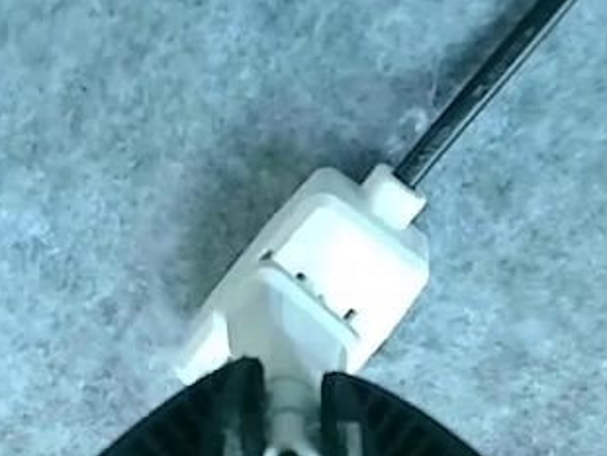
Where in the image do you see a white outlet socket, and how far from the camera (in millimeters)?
(320, 274), 160 millimeters

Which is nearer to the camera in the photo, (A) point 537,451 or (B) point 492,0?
(B) point 492,0

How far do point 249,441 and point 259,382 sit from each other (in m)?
0.011

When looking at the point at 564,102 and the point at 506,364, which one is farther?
the point at 506,364

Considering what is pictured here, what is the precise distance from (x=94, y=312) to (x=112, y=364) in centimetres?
1.4

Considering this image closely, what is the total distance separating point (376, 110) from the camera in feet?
0.540

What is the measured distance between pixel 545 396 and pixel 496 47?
7.8cm

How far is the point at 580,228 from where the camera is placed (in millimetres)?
171

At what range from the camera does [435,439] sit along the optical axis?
10.5 cm

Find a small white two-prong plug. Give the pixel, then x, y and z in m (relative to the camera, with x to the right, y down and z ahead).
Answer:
(292,429), at (-0.001, 0.027, 0.118)

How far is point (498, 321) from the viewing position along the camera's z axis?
182 mm

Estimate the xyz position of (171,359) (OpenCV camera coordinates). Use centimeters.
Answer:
(-2.9, 2.8, 19.4)

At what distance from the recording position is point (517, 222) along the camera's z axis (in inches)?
6.77

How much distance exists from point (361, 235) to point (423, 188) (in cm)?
2.0

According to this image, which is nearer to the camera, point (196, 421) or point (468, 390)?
point (196, 421)

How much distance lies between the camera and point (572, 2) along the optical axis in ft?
0.497

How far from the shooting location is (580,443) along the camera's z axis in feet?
0.636

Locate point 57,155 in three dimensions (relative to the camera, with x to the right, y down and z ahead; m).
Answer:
(-0.048, -0.014, 0.175)

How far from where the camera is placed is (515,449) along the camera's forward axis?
196mm
